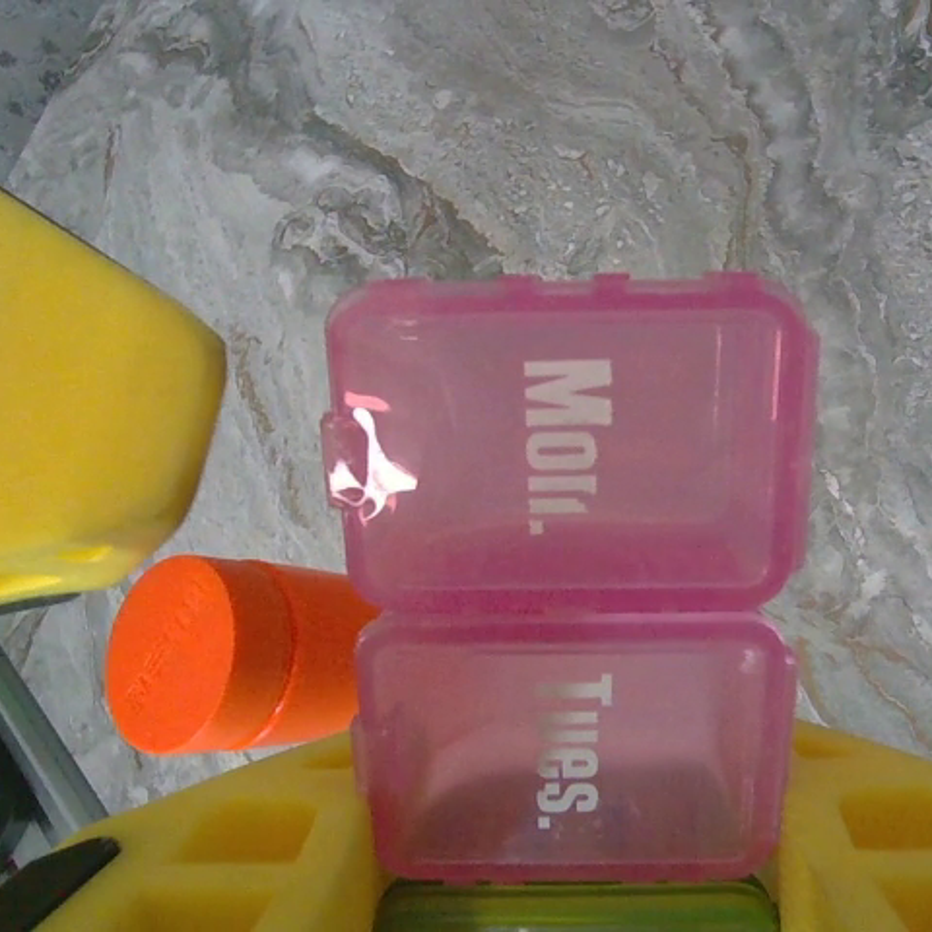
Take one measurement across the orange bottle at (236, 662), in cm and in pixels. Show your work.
True span ≈ 4.9 cm
Opposite edges: (229, 750), (245, 561)
Span in pixels = √((245 − 229)² + (750 − 561)²) = 190 px
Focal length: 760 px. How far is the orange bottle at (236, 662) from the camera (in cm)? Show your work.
Distance = focal length × true span / span in pixels = 760 × 4.9 / 190 = 19.6 cm
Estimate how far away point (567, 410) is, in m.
0.06
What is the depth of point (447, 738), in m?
0.07
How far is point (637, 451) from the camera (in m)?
0.06
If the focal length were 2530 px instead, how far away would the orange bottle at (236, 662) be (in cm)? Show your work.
Distance = focal length × true span / span in pixels = 2530 × 4.9 / 190 = 65.2 cm
